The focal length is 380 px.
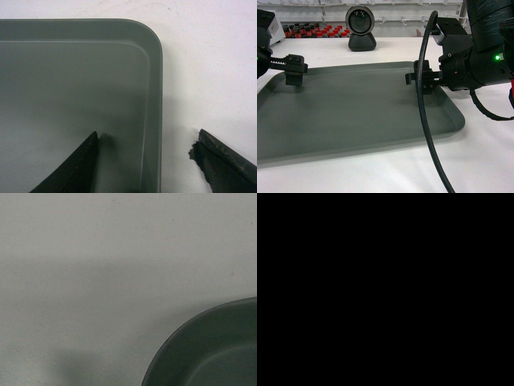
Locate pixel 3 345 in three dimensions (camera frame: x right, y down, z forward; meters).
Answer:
(-0.043, 0.019, 0.127)

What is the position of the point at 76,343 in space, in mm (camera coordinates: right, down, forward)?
(-18, 18, 125)

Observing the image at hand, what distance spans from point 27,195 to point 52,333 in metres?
0.060

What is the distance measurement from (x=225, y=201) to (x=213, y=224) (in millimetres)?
10

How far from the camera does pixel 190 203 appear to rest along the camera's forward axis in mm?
137

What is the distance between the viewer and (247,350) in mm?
114

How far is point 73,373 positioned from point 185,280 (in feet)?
0.158

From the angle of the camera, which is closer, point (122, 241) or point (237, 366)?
point (237, 366)

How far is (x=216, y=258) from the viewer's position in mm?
127

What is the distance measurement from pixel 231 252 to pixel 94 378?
0.199 ft

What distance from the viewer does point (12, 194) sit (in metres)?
0.150

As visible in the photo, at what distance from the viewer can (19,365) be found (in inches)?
4.89

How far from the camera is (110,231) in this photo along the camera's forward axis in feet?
0.460

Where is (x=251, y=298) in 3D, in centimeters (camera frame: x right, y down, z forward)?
(3.5, 0.2, 11.1)

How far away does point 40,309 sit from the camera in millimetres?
131

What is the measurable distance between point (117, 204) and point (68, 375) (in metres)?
0.066

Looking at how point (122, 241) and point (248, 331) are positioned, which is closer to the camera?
point (248, 331)

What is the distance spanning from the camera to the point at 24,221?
14.4 centimetres

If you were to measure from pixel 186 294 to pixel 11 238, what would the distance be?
70mm

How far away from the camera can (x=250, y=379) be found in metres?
0.109
